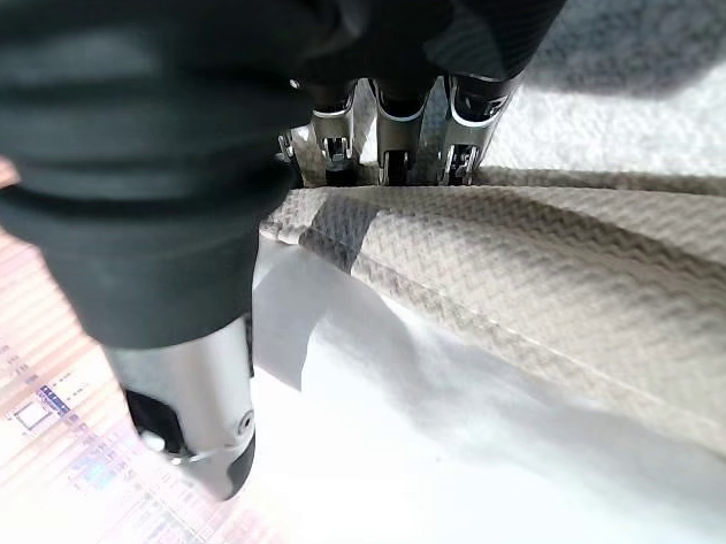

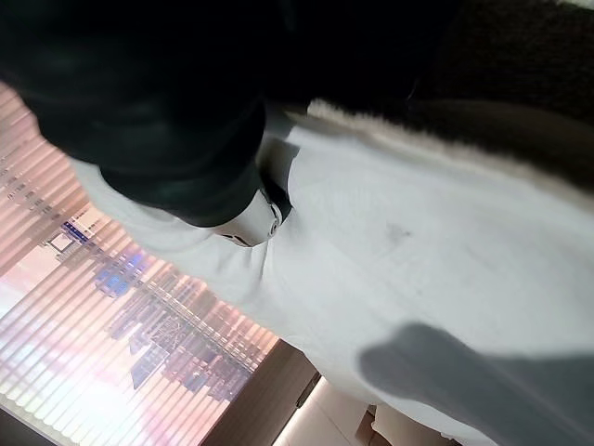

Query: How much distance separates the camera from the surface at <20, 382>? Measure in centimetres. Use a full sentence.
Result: The camera depth at the surface at <20, 382> is 75.9 cm.
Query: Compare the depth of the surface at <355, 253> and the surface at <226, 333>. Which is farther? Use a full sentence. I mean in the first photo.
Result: Looking at the surface at <355, 253> and the surface at <226, 333>, the one further back is the surface at <355, 253>.
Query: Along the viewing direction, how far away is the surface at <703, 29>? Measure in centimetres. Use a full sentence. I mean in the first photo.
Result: The distance from the camera to the surface at <703, 29> is 7.6 cm.
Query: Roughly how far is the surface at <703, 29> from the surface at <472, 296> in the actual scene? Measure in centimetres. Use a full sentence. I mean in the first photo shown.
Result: Measured in 3D, the distance from the surface at <703, 29> to the surface at <472, 296> is 7.1 cm.
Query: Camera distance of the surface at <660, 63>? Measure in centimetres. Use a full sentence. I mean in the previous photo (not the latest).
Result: In camera coordinates, the surface at <660, 63> has a depth of 8.5 cm.
